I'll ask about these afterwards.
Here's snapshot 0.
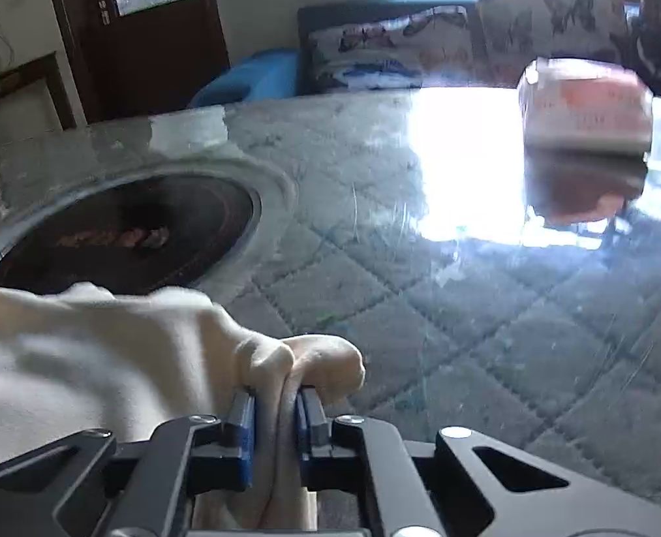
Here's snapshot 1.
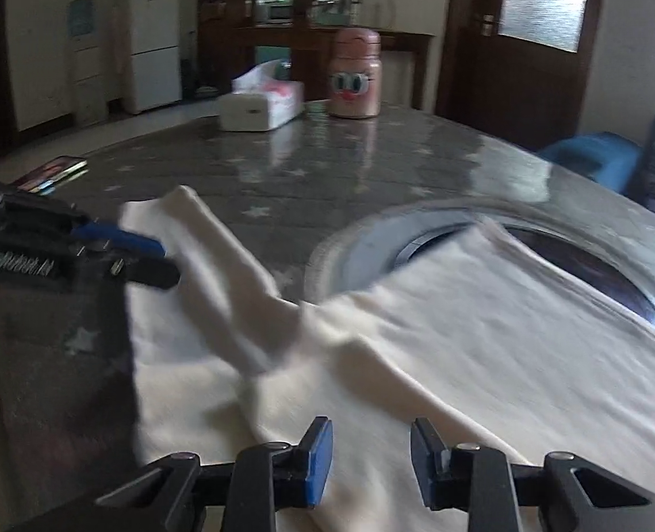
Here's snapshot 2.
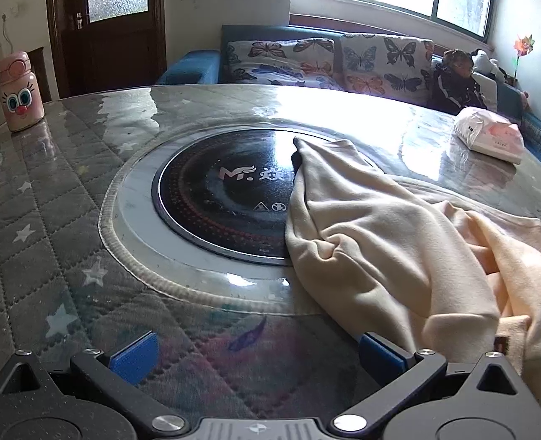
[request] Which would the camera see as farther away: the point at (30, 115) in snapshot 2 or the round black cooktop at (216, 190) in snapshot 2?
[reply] The point at (30, 115) in snapshot 2 sits farther back.
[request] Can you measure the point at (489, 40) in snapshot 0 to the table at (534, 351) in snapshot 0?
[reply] My estimate is 67.3 inches.
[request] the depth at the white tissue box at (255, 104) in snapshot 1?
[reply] The white tissue box at (255, 104) in snapshot 1 sits about 22.7 inches away.
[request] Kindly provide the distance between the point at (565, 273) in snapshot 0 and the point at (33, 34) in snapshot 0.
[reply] 106.3 inches
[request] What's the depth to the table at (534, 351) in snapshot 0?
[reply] 7.9 inches or so.
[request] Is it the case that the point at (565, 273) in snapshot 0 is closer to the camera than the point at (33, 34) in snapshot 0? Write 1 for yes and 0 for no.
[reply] 1
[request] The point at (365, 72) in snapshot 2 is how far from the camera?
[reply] Around 65.0 inches.
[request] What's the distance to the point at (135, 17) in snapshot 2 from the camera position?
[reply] Roughly 66.3 inches.
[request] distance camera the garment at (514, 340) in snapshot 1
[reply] 9.7 inches from the camera.
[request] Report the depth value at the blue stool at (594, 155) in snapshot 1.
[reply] Around 43.6 inches.
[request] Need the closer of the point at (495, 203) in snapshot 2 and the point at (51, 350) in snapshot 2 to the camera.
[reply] The point at (51, 350) in snapshot 2 is closest.
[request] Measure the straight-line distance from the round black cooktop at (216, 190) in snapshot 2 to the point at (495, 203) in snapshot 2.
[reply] It comes to 13.0 inches.
